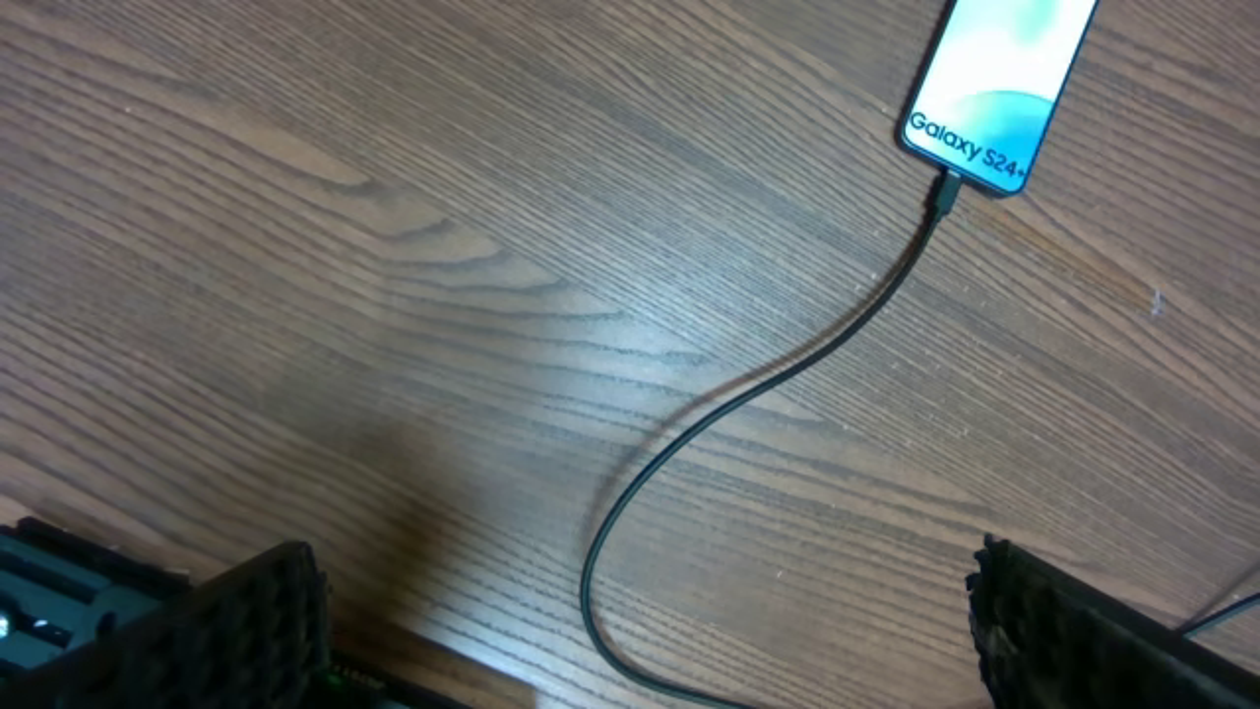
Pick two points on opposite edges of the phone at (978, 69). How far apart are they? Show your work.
Real size ≈ 7.4 cm
Opposite edges: (934, 52), (1059, 102)
Apparent size = √((1059 − 934)² + (102 − 52)²) = 135 px
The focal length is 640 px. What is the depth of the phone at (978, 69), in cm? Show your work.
Depth = focal length × real size / apparent size = 640 × 7.4 / 135 = 35.1 cm
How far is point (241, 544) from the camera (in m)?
0.295
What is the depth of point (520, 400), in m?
0.311
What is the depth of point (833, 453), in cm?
33.2
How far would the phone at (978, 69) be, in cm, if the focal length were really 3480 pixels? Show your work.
Depth = focal length × real size / apparent size = 3480 × 7.4 / 135 = 190.8 cm
